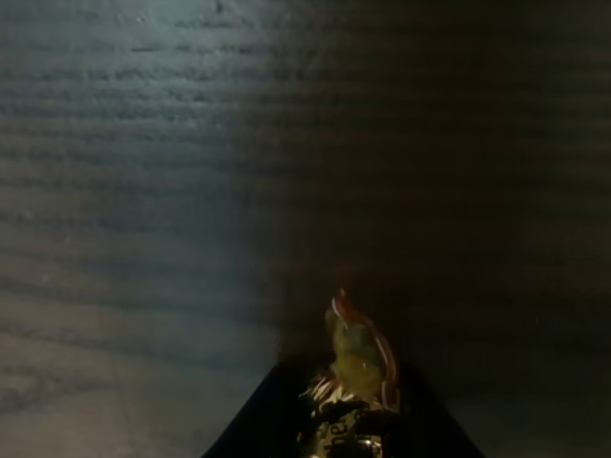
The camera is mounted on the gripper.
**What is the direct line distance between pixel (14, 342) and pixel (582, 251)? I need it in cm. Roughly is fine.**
Approximately 11 cm.

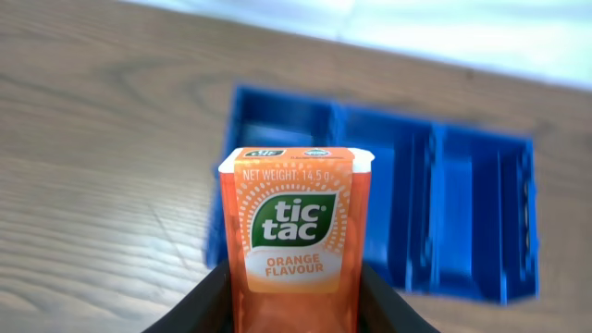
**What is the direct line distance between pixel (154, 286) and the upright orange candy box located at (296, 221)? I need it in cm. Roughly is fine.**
Approximately 28 cm.

